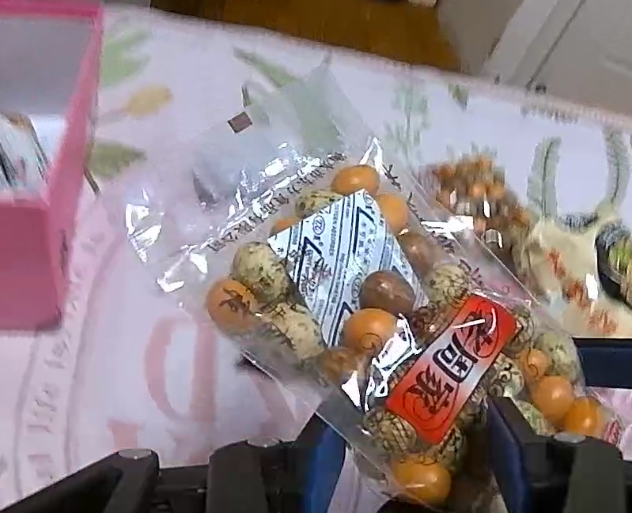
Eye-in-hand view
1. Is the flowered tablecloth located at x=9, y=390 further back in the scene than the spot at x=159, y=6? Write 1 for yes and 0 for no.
0
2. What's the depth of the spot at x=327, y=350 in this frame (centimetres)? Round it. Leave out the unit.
16
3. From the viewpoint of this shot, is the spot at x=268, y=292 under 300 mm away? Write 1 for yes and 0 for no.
1
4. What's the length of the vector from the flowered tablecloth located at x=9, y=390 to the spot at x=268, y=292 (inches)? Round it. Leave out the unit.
9
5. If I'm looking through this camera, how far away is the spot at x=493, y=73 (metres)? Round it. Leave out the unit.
1.48
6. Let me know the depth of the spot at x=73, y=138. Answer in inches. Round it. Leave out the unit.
12
